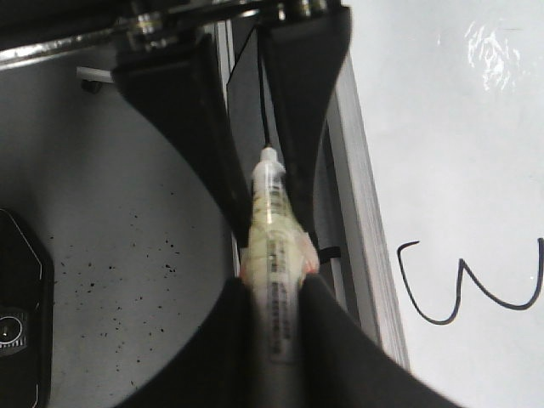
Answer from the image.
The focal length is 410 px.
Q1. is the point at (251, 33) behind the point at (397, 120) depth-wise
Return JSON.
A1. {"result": true}

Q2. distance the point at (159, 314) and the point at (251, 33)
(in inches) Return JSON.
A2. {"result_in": 28}

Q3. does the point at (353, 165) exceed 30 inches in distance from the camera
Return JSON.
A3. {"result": false}

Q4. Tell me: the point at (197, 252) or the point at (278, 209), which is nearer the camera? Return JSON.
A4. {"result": "point at (278, 209)"}

